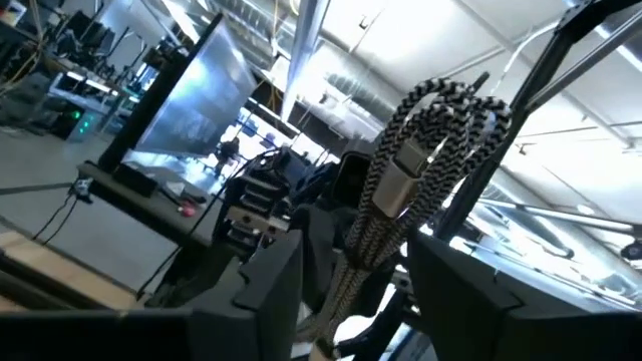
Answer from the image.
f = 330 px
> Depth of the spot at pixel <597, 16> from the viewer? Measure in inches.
24.6 inches
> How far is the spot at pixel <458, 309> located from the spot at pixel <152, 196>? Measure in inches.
41.0 inches
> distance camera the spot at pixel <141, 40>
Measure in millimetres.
4794 millimetres
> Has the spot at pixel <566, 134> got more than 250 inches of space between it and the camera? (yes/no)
No
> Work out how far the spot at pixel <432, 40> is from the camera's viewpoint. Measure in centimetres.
322.7 centimetres
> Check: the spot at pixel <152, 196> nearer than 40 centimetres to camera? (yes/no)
No
